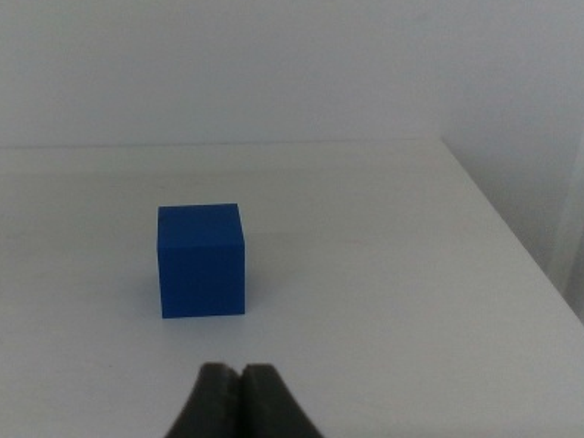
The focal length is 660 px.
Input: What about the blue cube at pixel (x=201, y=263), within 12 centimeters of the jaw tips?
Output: no
